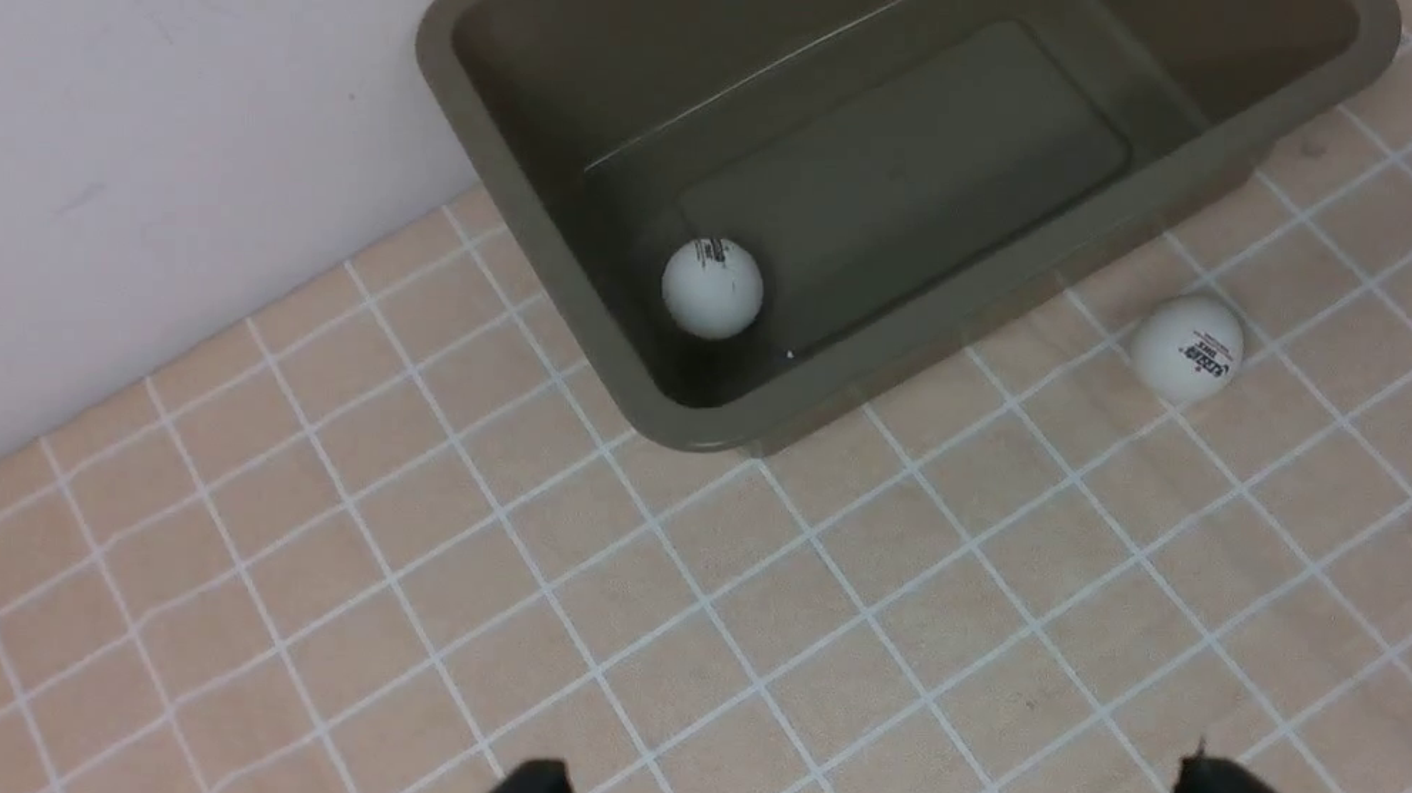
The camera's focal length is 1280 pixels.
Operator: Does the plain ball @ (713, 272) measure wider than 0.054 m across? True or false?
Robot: false
